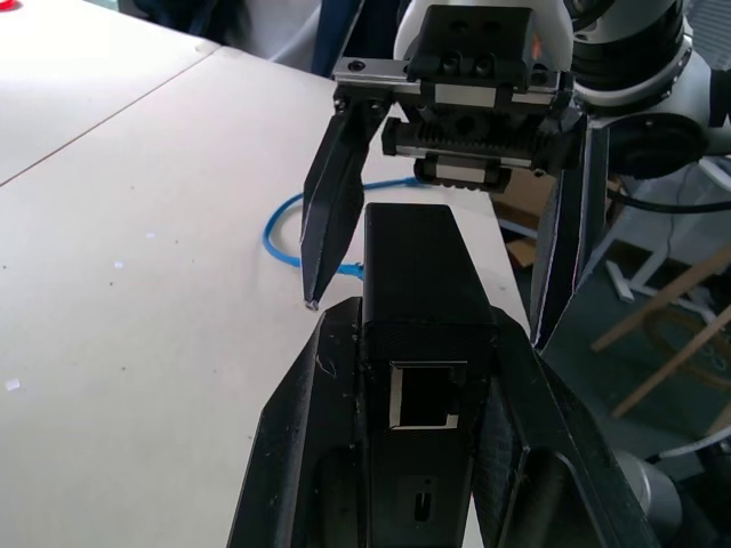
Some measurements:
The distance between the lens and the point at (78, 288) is 25.5 centimeters.
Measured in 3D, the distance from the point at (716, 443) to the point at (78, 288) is 48.4 centimeters.
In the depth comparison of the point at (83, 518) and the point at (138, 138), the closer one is the point at (83, 518).
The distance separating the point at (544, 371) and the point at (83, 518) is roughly 18.9 centimeters.
